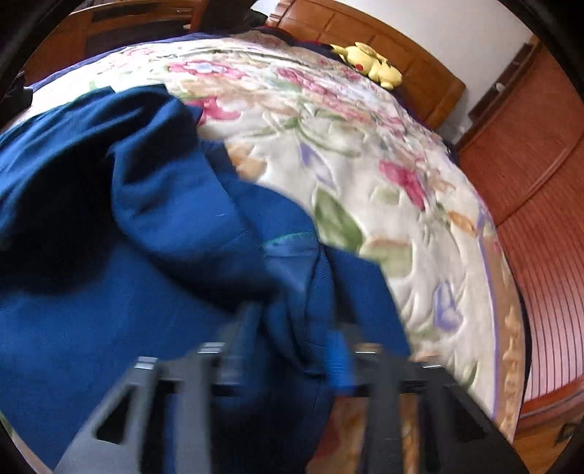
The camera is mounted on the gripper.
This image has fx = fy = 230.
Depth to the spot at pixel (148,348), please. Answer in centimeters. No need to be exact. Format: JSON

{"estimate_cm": 11}

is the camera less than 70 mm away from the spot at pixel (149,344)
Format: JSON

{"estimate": false}

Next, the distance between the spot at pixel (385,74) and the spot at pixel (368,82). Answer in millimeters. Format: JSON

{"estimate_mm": 151}

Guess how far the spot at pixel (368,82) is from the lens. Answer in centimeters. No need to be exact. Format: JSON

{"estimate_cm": 102}

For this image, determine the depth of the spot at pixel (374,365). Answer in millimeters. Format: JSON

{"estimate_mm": 67}

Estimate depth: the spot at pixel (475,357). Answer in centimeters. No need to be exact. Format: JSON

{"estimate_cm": 24}

